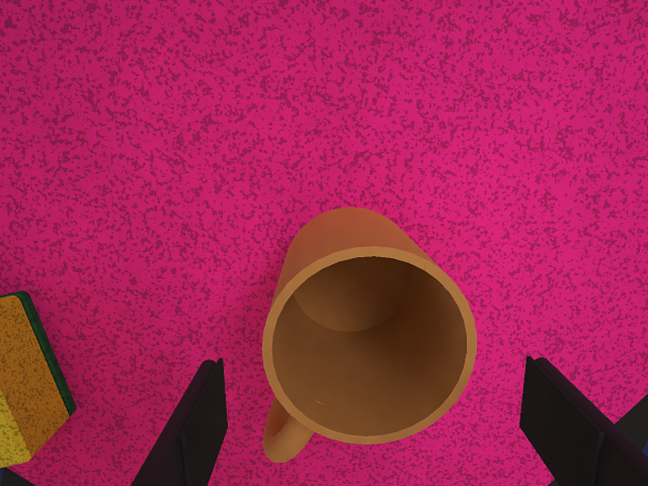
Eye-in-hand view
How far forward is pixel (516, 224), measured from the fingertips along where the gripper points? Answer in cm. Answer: 9.5 cm
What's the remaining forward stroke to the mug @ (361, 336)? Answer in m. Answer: 0.082 m
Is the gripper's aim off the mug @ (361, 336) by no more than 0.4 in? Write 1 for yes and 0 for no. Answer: 0
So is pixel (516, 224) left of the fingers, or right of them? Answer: Right
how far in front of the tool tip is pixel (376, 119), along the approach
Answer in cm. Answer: 9.3 cm
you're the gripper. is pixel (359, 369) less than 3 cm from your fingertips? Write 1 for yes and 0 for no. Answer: 0
